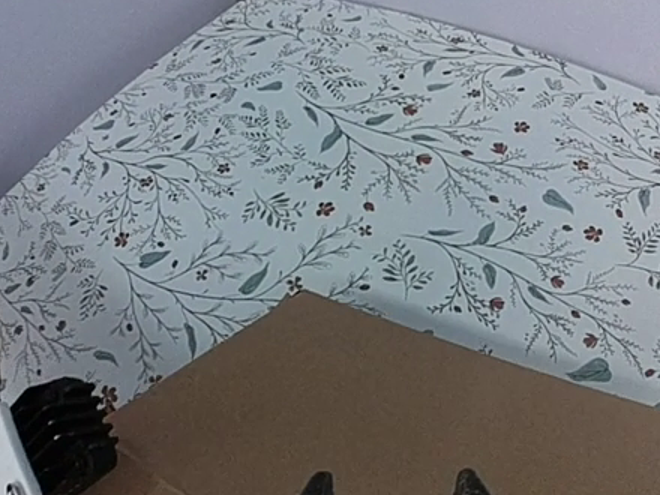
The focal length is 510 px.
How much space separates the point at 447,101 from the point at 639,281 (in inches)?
10.71

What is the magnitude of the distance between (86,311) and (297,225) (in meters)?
0.22

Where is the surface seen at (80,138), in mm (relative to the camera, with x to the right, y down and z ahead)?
(-328, -137, 604)

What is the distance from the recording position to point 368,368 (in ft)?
0.94

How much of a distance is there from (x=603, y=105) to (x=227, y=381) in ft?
1.52

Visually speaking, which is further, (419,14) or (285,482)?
(419,14)

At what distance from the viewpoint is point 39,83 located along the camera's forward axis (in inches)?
23.26

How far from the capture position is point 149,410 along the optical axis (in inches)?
9.00

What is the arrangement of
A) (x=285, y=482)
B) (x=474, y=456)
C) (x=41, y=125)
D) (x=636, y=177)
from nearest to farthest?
(x=285, y=482), (x=474, y=456), (x=636, y=177), (x=41, y=125)

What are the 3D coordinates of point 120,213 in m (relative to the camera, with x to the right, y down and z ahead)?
(-0.220, -0.034, 0.507)

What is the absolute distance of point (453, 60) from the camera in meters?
0.56

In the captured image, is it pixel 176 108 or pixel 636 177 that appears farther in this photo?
pixel 176 108

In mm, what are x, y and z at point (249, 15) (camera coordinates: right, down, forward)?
(-126, -343, 707)

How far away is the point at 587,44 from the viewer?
49.7 cm

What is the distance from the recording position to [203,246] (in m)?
0.46

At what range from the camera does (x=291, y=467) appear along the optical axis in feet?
0.68

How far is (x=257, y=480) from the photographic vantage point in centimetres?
19.6

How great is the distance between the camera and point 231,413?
0.777 ft

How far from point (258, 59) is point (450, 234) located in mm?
368

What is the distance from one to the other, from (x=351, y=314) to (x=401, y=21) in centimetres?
45.1

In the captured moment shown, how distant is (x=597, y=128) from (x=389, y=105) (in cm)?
22.1

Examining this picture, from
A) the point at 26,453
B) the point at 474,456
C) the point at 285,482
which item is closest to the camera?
the point at 26,453

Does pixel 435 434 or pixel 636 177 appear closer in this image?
pixel 435 434
